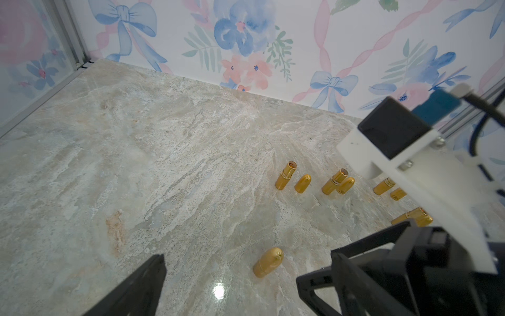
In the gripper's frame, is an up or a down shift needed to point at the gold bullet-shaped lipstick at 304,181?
Shift down.
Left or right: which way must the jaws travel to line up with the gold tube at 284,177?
Right.
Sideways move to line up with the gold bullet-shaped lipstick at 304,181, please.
About 10.0 centimetres to the right, I think.
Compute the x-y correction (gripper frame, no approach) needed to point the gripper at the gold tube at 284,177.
You'd move 6.3 centimetres to the right and 7.6 centimetres down.
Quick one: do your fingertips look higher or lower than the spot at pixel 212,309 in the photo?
The fingertips are higher in the photo.
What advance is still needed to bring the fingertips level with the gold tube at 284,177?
Still 20.0 centimetres.
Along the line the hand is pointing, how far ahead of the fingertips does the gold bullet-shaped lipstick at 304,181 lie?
Approx. 20.8 centimetres.
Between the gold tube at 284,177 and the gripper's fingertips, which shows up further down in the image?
The gripper's fingertips are further down in the image.
